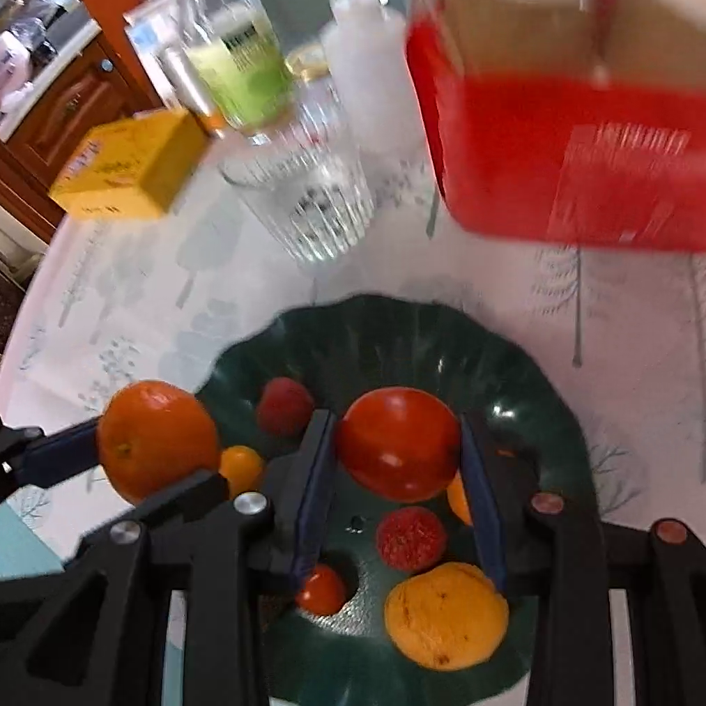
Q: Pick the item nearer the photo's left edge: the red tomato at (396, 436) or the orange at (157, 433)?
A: The orange.
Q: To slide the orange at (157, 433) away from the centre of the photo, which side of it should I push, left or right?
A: Right.
